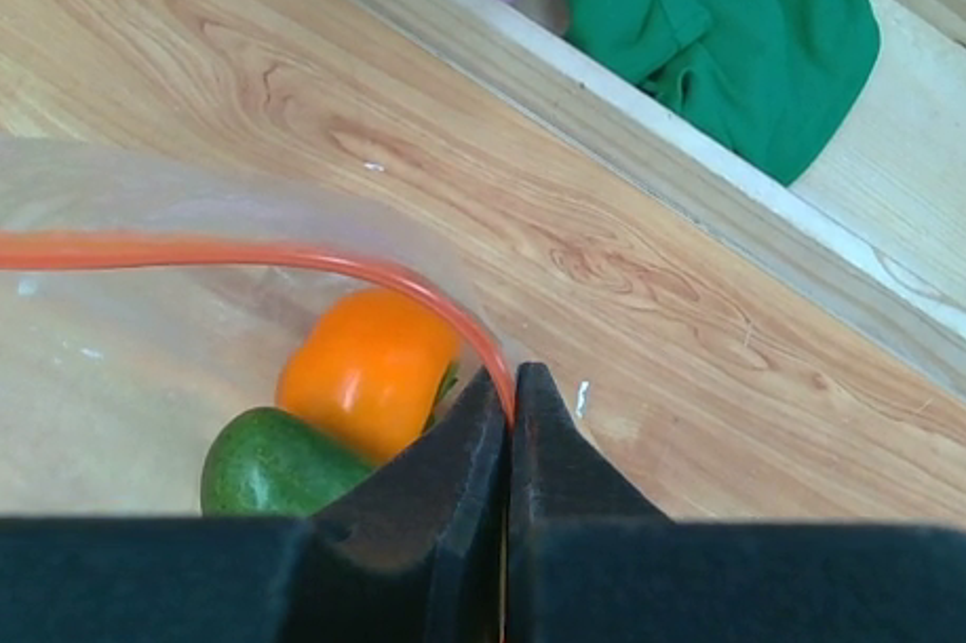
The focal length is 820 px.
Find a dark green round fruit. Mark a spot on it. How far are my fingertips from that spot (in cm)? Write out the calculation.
Where the fingertips would meet: pixel (514, 383), depth ≈ 14.9 cm
Dark green round fruit: pixel (273, 464), depth ≈ 25.5 cm
Forward = object depth − fingertip depth = 25.5 − 14.9 = 10.6 cm
Right of the fingertips ≈ -8.0 cm
Down from the fingertips ≈ 4.0 cm
Distance = √(forward² + right² + down²) = √(10.6² + (-8.0)² + 4.0²) = 13.9 cm
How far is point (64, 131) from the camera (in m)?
0.374
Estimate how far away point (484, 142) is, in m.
0.428
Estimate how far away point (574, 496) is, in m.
0.085
